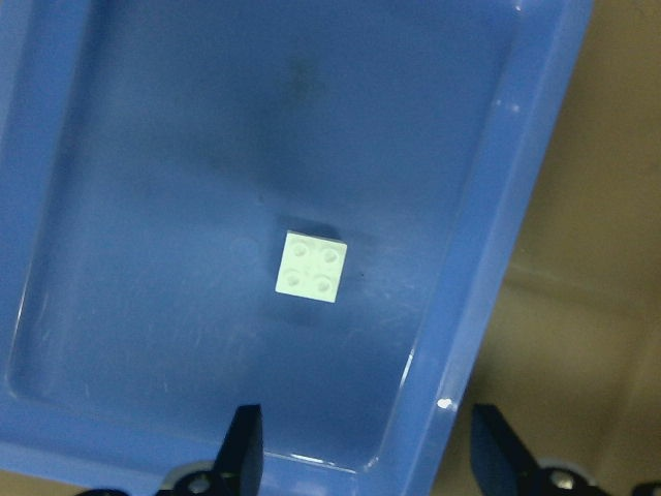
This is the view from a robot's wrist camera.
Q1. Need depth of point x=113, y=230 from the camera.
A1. The camera is 10.2 inches from point x=113, y=230.

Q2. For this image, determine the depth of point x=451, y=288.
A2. I'd estimate 10.5 inches.

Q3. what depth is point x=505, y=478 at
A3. Depth: 4.8 inches.

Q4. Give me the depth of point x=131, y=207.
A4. That's 10.2 inches.

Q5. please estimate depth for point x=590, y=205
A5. That's 11.2 inches.

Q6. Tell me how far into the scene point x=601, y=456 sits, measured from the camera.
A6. Its depth is about 12.2 inches.

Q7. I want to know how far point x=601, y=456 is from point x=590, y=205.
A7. I get 6.5 inches.

